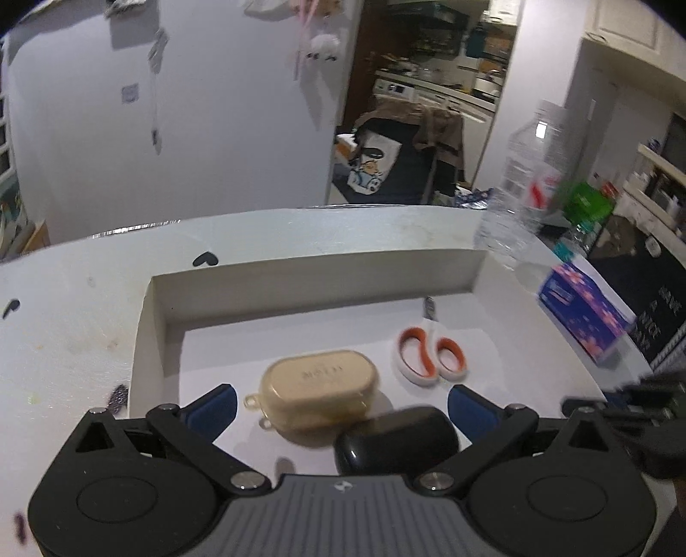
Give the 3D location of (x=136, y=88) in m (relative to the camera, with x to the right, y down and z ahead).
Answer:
(-0.588, -0.640, 0.600)

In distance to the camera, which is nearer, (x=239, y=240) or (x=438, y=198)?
(x=239, y=240)

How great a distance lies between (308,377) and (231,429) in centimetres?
6.5

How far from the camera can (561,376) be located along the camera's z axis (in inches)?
8.84

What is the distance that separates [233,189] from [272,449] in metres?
0.97

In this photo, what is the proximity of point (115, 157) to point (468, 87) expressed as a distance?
2.48 metres

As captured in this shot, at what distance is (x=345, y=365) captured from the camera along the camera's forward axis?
19.0 centimetres

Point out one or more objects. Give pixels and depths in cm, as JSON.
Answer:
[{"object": "scissors", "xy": [431, 356], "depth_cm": 24.7}, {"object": "beige earbud case", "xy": [320, 388], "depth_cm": 17.7}]

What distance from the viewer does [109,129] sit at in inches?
25.45

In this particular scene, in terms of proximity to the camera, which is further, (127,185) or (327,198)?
(327,198)

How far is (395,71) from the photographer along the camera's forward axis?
2200mm

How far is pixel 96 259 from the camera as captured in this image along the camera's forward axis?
284 mm

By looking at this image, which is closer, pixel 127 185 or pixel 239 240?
pixel 239 240

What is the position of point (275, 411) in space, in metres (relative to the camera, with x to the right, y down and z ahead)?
(-0.037, 0.056, 0.173)

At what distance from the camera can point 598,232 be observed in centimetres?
110.5

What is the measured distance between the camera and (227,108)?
0.77 meters

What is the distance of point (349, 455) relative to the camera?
0.16 meters

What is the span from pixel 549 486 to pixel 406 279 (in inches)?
10.02
